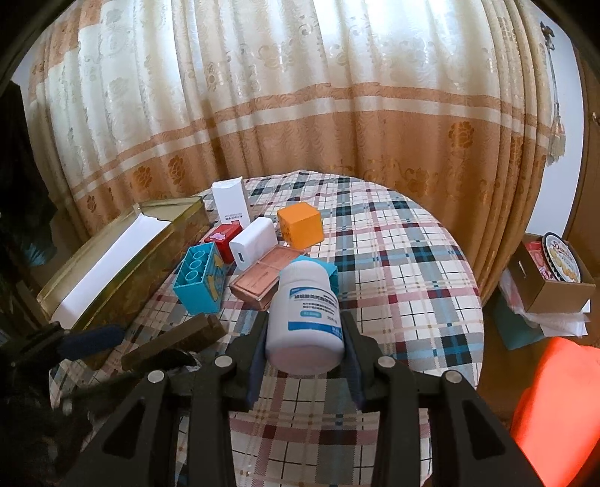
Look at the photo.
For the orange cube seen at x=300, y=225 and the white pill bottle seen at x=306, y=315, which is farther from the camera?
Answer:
The orange cube
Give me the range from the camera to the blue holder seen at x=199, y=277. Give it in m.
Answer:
0.191 m
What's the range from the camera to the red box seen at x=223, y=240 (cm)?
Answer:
24.6 cm
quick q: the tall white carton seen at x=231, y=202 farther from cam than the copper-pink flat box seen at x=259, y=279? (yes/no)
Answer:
Yes
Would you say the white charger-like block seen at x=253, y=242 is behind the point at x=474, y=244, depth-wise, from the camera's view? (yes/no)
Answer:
No
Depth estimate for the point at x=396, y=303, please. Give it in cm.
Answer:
17.2 cm
